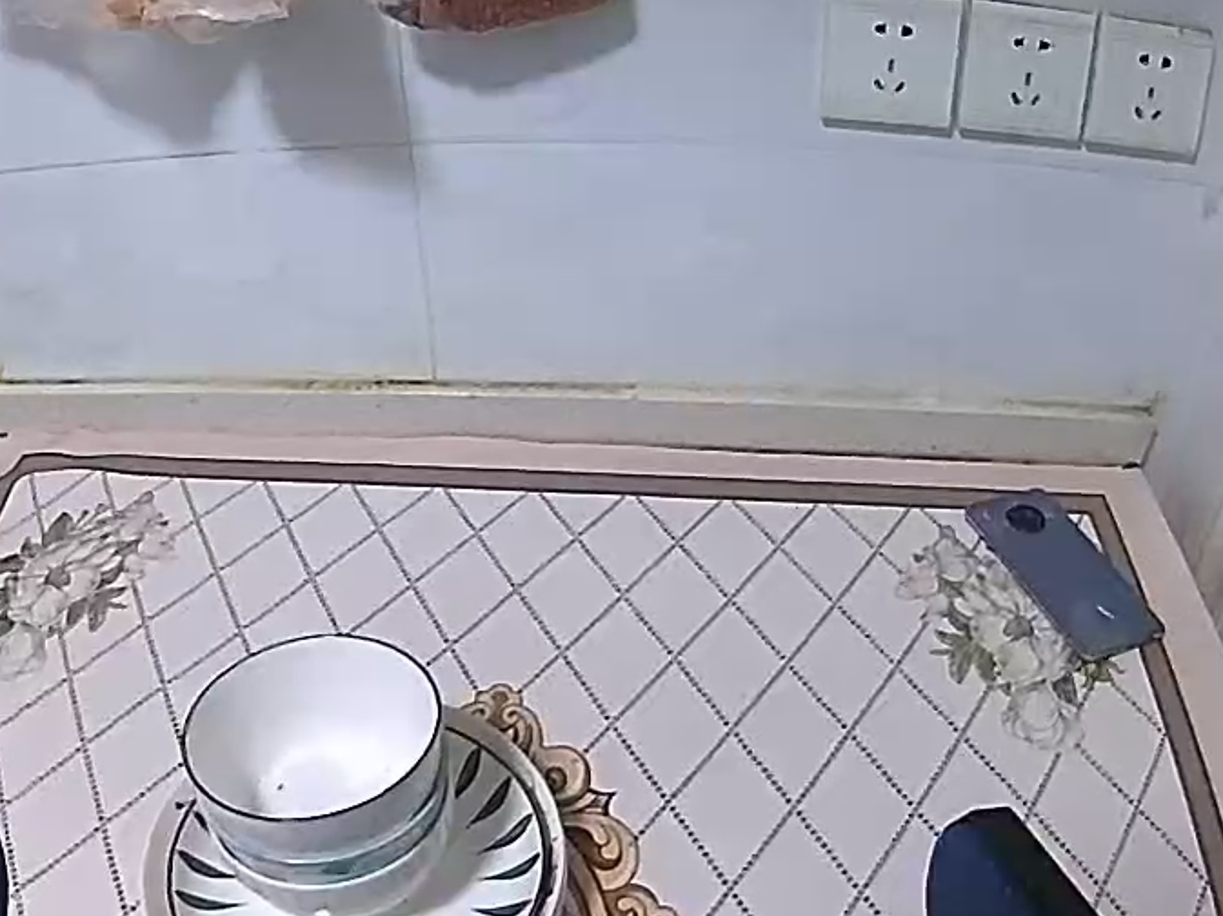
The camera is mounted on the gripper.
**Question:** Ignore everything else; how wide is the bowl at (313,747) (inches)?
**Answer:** 4.5 inches.

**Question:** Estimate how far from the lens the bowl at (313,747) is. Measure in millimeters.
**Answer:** 521 millimeters.

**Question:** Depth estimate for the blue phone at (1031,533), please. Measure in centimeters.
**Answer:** 70.9 centimeters.

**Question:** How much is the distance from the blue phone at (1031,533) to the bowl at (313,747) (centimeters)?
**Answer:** 51.0 centimeters.

